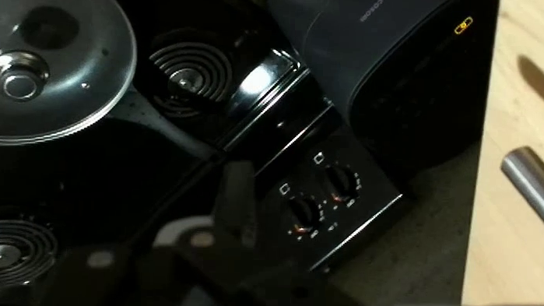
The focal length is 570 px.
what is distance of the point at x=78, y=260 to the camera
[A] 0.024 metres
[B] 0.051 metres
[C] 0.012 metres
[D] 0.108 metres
D
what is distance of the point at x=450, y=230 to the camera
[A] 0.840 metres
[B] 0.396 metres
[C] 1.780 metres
A
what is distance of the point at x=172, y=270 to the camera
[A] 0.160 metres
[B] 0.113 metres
B
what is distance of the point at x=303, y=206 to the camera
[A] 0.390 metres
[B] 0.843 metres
B
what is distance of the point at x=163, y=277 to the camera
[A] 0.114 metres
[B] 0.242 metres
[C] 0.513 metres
A
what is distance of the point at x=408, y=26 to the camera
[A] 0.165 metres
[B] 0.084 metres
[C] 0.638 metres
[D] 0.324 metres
C
